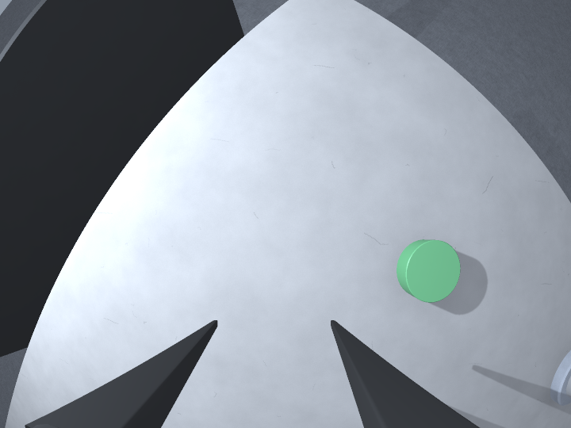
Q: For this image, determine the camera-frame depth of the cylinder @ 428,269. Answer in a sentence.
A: The camera sees the cylinder @ 428,269 at a depth of 210 mm.
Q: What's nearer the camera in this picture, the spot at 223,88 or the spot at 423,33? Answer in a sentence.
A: For the spot at 223,88 versus the spot at 423,33, closer to the camera is the spot at 223,88.
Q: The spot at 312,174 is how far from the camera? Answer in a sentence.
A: The distance from the camera to the spot at 312,174 is 248 mm.
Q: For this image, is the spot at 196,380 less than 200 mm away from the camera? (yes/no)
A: No
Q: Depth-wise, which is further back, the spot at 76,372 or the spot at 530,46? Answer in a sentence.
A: Between the spot at 530,46 and the spot at 76,372, the one that lies farther from the camera is the spot at 530,46.
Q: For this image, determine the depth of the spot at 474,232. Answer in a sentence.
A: From the lens, the spot at 474,232 is about 233 mm away.
